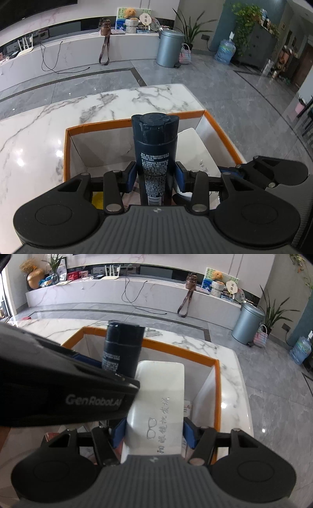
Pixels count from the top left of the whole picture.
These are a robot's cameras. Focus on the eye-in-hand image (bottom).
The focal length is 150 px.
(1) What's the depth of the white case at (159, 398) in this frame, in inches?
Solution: 5.6
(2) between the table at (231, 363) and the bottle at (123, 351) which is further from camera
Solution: table
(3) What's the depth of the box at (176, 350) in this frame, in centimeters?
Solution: 18.9
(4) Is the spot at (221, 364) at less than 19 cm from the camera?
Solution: Nope
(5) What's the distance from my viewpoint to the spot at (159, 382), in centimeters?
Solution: 15.1
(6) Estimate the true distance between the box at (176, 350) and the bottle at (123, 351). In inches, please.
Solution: 3.4
